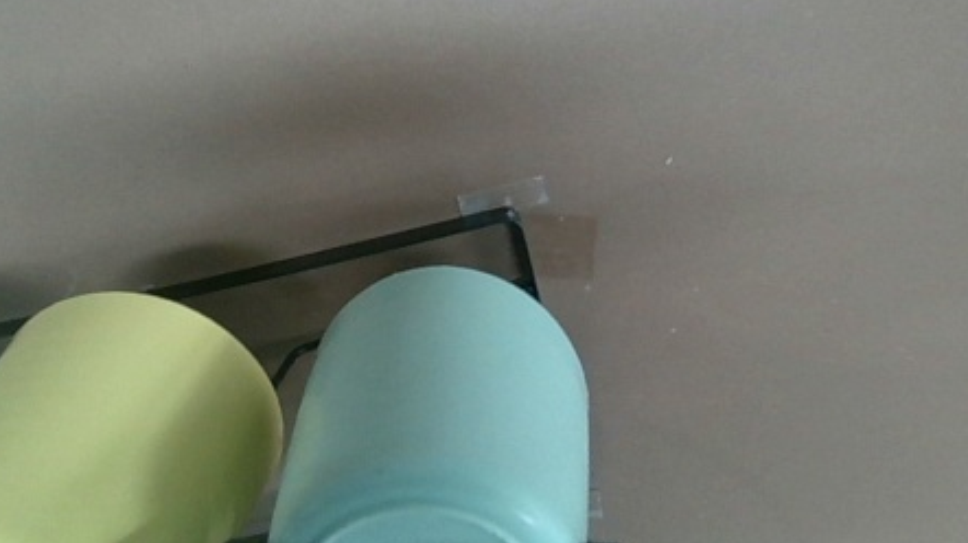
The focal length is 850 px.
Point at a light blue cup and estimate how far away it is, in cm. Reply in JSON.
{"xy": [428, 530], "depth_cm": 13.4}
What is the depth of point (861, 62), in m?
0.28
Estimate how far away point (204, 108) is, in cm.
27.6
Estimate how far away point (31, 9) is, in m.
0.26
